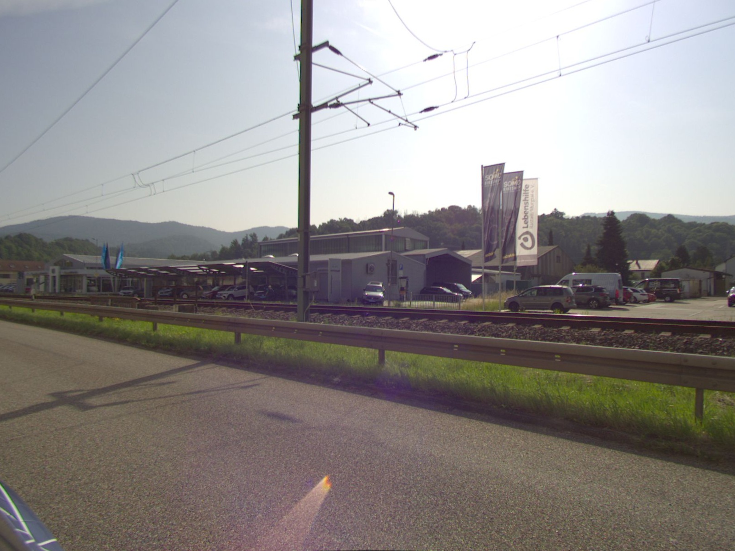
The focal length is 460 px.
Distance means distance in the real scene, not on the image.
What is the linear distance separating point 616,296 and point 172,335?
3292cm

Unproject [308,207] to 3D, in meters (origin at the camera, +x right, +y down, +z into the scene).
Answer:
(-1.59, -1.79, 12.43)

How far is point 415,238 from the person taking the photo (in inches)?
2403

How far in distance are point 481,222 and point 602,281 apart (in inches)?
503

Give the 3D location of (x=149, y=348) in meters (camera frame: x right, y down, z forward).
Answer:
(-5.01, 1.63, 10.62)

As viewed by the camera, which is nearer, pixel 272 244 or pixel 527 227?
pixel 527 227

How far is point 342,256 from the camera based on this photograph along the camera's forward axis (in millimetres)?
47602

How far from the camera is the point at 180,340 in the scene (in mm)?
10429

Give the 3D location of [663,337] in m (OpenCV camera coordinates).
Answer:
(5.33, 1.08, 8.17)

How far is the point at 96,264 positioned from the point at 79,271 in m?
3.02

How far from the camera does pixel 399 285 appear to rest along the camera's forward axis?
4577cm

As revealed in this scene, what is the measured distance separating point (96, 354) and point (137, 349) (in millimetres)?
938

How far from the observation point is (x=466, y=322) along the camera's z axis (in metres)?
11.5

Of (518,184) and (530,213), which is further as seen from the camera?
(530,213)

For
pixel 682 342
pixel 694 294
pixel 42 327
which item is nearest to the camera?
pixel 682 342

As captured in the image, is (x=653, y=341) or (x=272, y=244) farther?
(x=272, y=244)

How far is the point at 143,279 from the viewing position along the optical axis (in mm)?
57861

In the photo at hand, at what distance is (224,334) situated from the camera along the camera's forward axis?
36.6 feet

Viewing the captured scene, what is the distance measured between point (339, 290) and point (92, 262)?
59.0 meters

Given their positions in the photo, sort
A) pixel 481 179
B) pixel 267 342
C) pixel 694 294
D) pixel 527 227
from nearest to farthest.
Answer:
pixel 267 342 < pixel 481 179 < pixel 527 227 < pixel 694 294

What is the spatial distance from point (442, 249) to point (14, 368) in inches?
1971

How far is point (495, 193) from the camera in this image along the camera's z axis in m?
28.0

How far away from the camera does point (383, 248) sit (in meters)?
55.7
